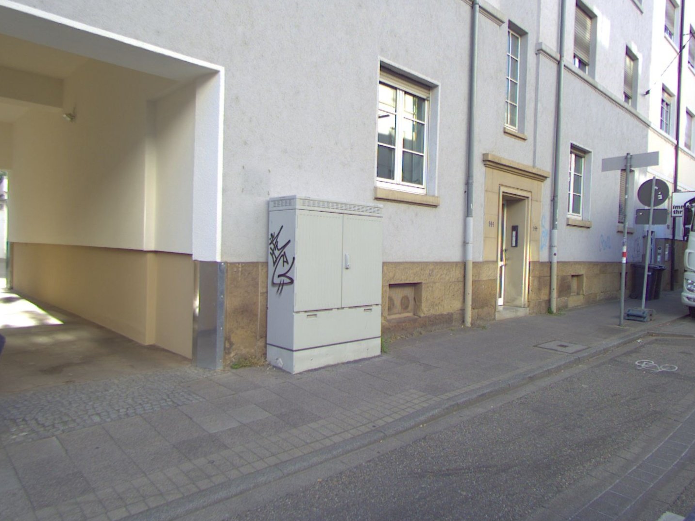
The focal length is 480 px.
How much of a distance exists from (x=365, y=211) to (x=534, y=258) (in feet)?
19.1

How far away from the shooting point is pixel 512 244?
1033 centimetres

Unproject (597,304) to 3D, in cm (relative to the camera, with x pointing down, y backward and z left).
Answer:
(105, -1216, -621)

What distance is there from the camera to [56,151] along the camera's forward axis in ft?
29.9

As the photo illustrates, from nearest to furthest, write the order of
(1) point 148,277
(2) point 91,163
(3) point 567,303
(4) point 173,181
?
(4) point 173,181, (1) point 148,277, (2) point 91,163, (3) point 567,303

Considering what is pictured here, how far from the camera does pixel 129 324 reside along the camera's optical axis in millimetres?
6690

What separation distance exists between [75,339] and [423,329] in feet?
16.2

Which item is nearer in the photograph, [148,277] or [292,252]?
[292,252]

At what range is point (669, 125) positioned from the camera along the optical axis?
18.7 m

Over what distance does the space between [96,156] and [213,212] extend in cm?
364

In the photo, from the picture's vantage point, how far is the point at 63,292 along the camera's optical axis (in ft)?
29.7

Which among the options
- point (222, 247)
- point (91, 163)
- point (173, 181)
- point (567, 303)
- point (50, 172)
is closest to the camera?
point (222, 247)

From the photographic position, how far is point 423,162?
7.89 metres

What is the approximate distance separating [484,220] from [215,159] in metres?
5.41

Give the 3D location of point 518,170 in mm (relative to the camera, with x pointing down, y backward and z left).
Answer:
(-1711, -9619, -3383)

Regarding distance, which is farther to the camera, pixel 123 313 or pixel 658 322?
pixel 658 322

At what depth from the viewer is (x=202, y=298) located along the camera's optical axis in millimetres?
5167

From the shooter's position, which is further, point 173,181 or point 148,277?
point 148,277

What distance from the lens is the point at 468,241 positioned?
27.4 ft

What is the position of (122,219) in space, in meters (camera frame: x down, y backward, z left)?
(-0.55, -6.67, 3.15)

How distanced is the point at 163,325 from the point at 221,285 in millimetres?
1631

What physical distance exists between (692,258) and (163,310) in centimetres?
1126

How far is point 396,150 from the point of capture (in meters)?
7.23
